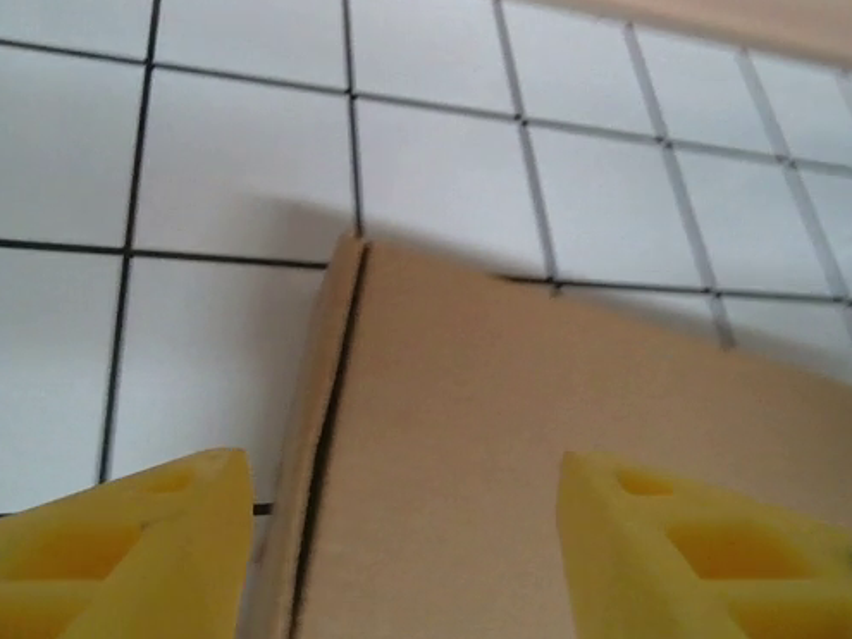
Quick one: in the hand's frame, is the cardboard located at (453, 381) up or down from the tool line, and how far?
8.3 centimeters down.
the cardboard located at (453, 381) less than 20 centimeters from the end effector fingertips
Yes.
